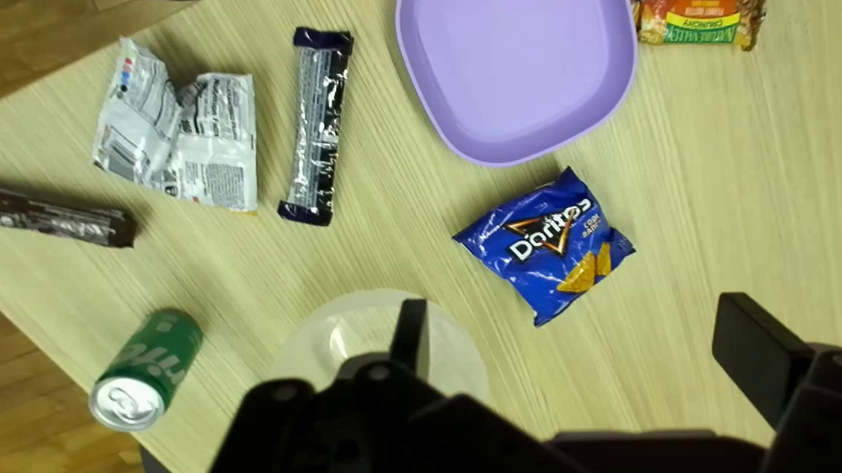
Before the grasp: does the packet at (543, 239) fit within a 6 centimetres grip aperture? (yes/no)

No.

